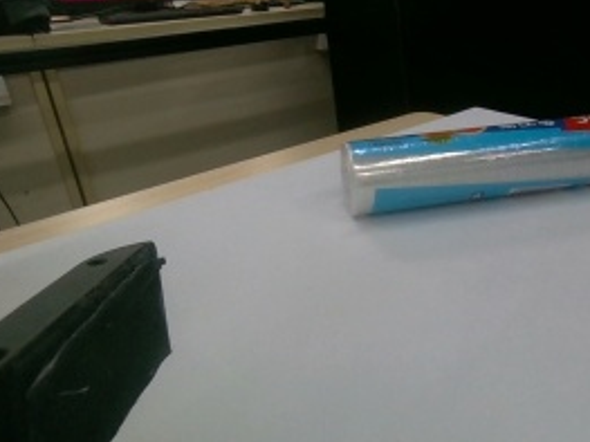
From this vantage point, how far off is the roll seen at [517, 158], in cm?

Around 36.6 centimeters.

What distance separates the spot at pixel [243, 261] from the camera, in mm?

I'd estimate 345 millimeters.

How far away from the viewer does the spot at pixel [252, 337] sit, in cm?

Around 27.1 centimeters.

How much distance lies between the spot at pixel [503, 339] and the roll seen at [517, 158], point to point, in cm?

Roughly 17.7 centimeters in a straight line.

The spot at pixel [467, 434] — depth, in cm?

The camera is 19.8 centimeters from the spot at pixel [467, 434].

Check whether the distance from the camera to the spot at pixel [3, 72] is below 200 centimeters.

yes

